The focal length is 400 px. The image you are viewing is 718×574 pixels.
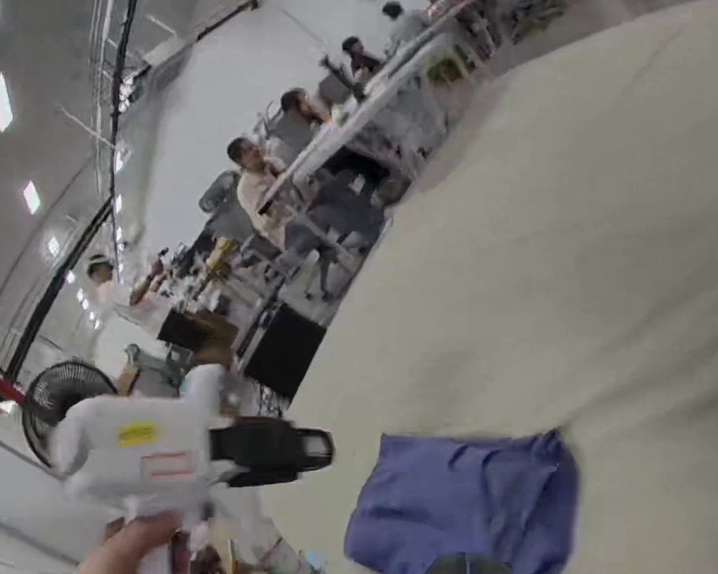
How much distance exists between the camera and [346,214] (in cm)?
247.6

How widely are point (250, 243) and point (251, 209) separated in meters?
0.25

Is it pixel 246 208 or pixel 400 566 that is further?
pixel 246 208

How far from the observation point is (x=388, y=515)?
395mm

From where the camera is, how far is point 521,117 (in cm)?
87.5

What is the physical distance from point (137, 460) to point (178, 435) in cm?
3.3

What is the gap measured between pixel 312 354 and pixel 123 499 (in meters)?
1.69

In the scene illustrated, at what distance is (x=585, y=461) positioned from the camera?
0.916ft

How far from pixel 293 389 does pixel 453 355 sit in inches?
55.53

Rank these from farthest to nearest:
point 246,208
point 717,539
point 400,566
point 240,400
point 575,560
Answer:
point 240,400, point 246,208, point 400,566, point 575,560, point 717,539

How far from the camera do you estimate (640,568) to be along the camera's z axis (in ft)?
0.60

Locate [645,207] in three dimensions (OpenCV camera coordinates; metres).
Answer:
(0.335, -0.117, 0.400)

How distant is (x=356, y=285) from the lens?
3.224 ft

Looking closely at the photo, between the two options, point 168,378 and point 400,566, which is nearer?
point 400,566

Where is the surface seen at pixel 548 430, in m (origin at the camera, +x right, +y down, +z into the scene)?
(0.177, 0.133, 0.329)

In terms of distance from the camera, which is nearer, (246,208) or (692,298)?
(692,298)

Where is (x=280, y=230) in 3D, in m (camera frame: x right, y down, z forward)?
(-0.506, -0.369, 2.576)

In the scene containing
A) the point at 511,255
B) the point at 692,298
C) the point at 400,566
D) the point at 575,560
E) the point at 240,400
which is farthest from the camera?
the point at 240,400

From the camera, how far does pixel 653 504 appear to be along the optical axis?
0.21m

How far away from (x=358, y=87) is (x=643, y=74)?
0.89m

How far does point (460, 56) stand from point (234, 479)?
5.33 meters

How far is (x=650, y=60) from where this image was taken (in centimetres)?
61.3

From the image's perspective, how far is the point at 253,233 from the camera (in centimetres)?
265.1
